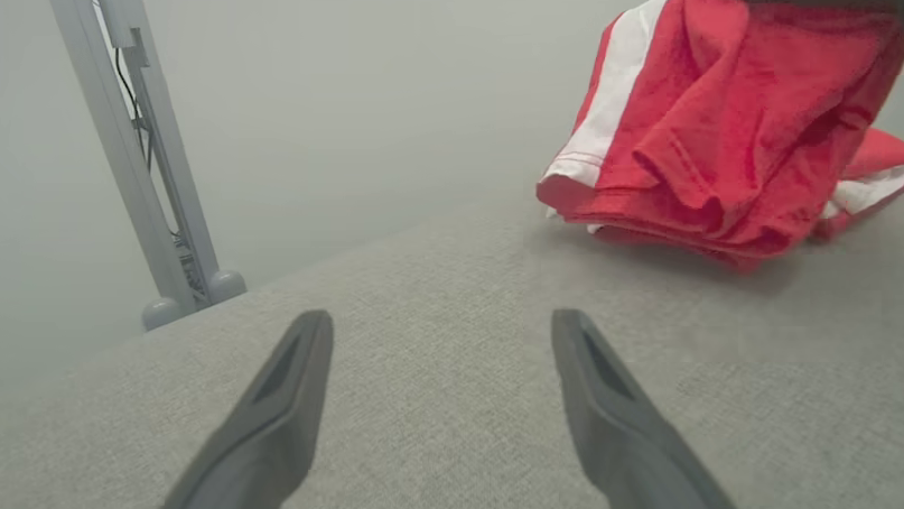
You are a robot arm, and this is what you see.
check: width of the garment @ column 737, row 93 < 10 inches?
yes

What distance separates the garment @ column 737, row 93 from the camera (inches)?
approx. 10.5 inches

